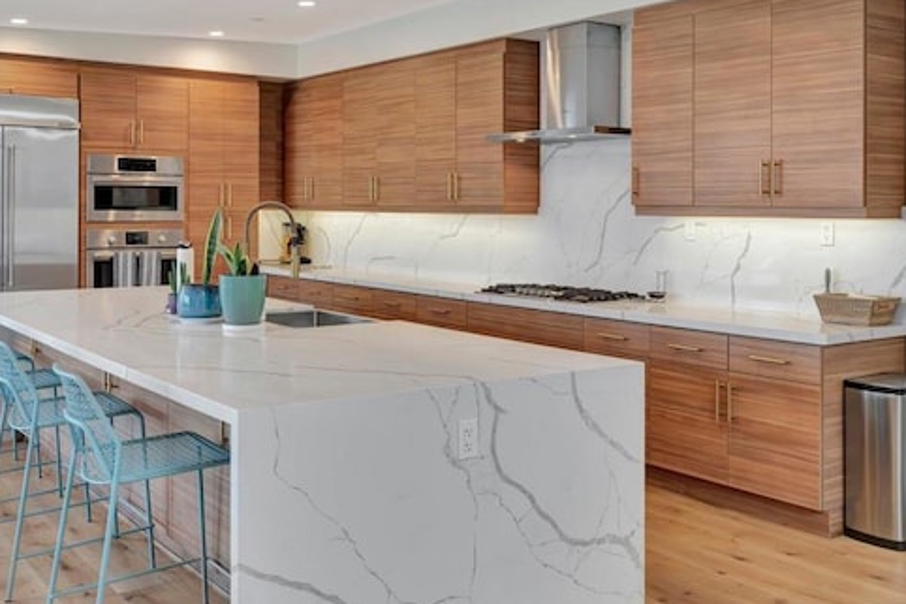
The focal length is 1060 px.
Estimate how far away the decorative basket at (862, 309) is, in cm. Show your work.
Edge pixels: (814, 302), (899, 307)
Actual size ≈ 36.1 cm
Size in pixels = √((899 - 814)² + (307 - 302)²) = 85 px
Depth = focal length × actual size / size in pixels = 1060 × 36.1 / 85 = 450.2 cm
